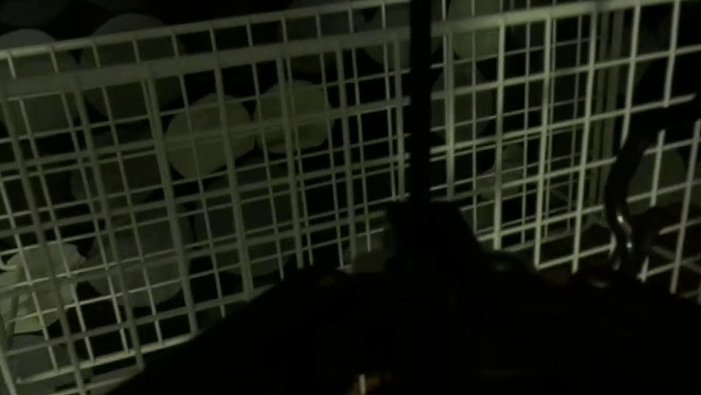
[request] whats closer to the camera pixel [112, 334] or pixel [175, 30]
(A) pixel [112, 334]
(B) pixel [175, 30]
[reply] (B)
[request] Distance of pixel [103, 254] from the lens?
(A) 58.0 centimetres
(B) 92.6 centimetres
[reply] (A)
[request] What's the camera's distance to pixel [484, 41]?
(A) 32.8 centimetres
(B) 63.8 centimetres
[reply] (B)
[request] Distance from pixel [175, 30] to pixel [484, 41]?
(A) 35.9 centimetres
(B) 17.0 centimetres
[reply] (A)
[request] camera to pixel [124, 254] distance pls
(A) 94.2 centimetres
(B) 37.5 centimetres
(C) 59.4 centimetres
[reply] (C)
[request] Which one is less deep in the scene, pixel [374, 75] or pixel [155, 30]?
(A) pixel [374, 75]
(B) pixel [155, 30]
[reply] (B)
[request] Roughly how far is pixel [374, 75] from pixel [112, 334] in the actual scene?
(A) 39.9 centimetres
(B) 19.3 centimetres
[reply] (A)
